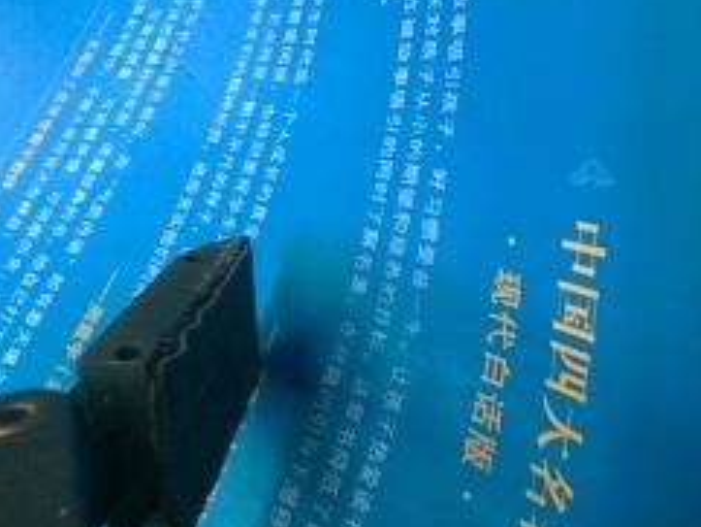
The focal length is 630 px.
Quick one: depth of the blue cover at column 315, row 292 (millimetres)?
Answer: Roughly 106 millimetres.
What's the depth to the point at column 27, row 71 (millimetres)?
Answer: Roughly 162 millimetres.
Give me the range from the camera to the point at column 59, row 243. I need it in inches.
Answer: Roughly 5.7 inches.
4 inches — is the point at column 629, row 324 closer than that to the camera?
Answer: Yes.
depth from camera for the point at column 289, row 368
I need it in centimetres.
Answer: Roughly 9.5 centimetres.
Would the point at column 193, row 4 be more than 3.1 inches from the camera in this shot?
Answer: Yes.
